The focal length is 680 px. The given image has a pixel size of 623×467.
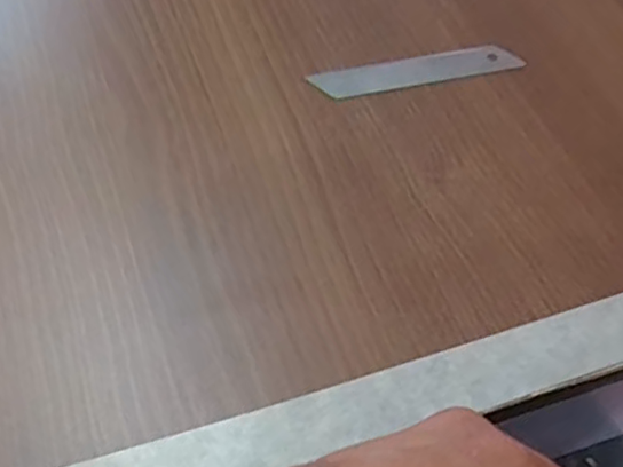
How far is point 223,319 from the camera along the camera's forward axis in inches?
9.74

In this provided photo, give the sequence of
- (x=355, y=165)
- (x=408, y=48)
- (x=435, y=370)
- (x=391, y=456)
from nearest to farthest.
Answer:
(x=391, y=456) < (x=435, y=370) < (x=355, y=165) < (x=408, y=48)

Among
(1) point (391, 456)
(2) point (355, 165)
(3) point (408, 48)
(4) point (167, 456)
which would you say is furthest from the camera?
(3) point (408, 48)

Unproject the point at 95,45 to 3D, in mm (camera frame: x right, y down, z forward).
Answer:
(-105, -92, 326)

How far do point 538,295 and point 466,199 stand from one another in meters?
0.049

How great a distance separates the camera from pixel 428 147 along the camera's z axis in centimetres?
30.1

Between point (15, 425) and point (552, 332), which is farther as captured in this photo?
point (552, 332)

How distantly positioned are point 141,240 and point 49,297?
40 millimetres

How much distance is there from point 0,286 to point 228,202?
9.3 cm

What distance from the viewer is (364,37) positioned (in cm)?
34.2

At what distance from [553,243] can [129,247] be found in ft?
0.552

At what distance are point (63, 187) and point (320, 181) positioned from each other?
0.351 ft

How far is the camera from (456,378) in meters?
0.240

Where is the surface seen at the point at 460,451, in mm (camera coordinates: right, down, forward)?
(39, 57, 178)

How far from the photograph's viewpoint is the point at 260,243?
0.878 ft

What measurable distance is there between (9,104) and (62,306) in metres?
0.111

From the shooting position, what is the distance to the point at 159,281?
0.836ft

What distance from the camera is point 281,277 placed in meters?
0.259

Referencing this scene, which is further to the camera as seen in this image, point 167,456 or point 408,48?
point 408,48

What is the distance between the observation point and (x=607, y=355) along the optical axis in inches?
9.77

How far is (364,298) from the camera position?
0.256 m

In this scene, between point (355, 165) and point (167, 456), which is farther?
point (355, 165)

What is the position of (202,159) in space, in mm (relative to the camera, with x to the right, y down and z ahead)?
(-47, -32, 290)
